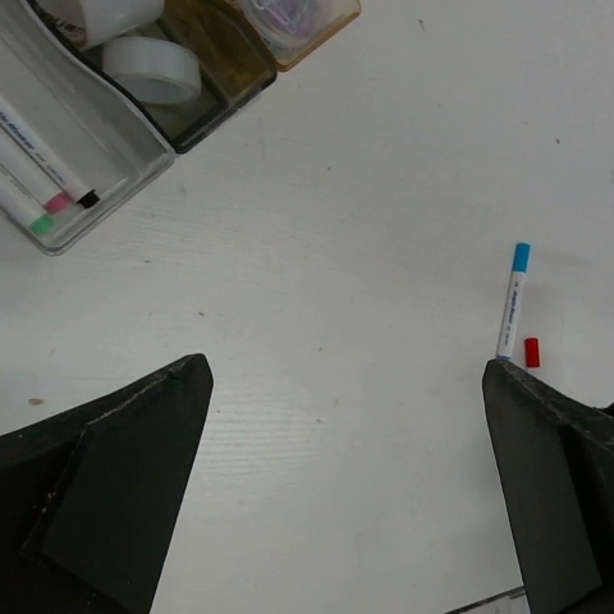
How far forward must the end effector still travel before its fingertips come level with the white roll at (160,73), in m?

0.187m

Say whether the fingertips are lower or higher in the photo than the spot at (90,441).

higher

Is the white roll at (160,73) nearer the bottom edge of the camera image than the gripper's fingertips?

no

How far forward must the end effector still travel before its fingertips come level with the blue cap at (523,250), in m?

0.287m

